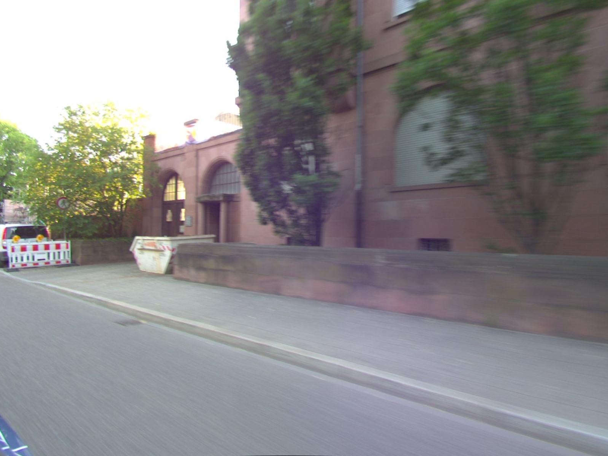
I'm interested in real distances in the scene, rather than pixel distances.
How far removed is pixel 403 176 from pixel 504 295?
5.03 m

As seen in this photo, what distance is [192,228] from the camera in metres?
16.2

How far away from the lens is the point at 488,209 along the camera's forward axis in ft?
28.2

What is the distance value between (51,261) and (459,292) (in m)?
16.2

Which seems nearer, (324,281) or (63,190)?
(324,281)

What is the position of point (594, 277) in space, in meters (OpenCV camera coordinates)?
(3.78, 0.63, 5.09)

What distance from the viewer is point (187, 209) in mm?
16383

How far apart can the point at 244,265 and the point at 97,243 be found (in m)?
10.7

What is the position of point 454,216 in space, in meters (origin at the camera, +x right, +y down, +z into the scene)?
(3.53, -0.25, 9.04)

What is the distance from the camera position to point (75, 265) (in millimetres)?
16327

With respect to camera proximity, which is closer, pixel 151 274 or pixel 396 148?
pixel 396 148

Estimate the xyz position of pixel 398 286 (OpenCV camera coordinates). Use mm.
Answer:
(1664, 1004, 6739)

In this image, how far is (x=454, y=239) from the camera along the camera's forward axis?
8.99m

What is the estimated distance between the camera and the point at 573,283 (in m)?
5.21

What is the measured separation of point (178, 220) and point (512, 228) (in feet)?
48.3

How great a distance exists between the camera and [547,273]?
17.7 ft

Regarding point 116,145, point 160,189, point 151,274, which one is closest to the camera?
point 151,274

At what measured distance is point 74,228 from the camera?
16.1 metres

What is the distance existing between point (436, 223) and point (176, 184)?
12.8m

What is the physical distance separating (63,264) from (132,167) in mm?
5215

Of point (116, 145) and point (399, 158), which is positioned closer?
point (399, 158)

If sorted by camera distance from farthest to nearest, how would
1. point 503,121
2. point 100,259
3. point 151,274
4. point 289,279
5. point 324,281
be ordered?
point 100,259, point 151,274, point 289,279, point 324,281, point 503,121

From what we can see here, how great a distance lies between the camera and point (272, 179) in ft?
26.9
